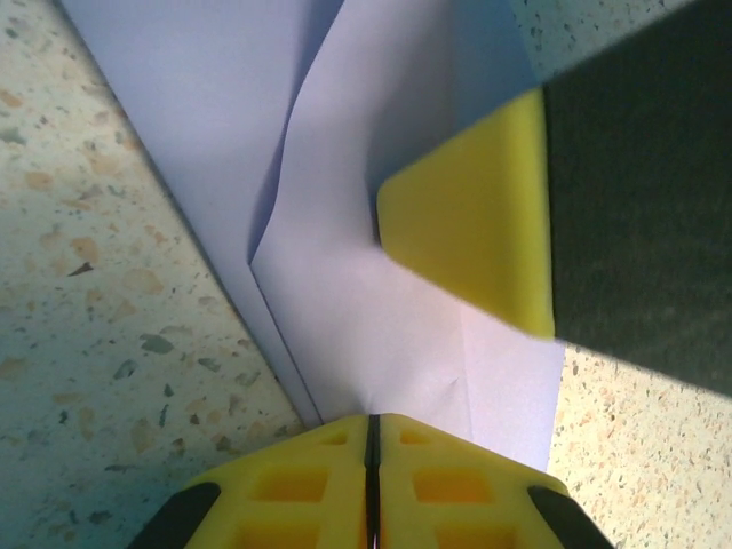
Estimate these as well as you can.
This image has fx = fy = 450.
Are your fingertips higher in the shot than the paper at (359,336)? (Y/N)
N.
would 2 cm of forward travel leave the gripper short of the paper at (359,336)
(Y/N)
N.
